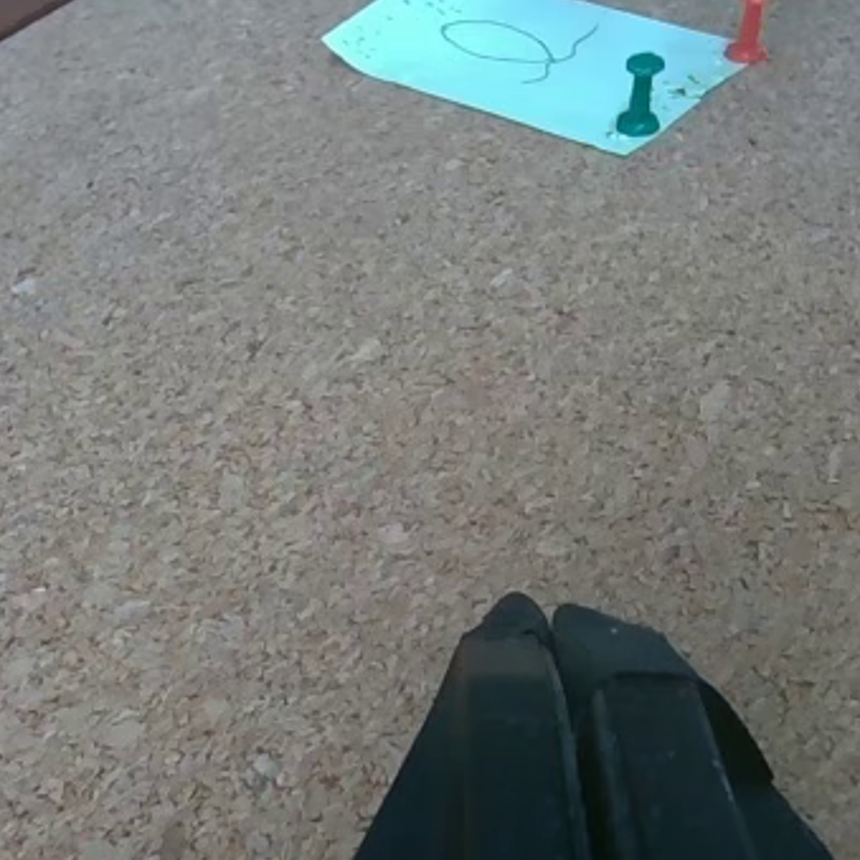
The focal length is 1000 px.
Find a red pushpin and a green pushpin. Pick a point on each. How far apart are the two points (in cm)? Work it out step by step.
Red pushpin: at (749, 26), depth ~ 19.2 cm
Green pushpin: at (640, 97), depth ~ 17.9 cm
Gap across the image ~ 3.1 cm
Depth gap = 19.2 - 17.9 = 1.3 cm
Distance = sqrt(gap across the image**2 + depth gap**2) = sqrt(3.1**2 + 1.3**2) = 3.4 cm
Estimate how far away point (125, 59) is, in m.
0.216
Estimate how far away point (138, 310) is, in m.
0.155
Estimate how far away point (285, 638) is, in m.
0.113
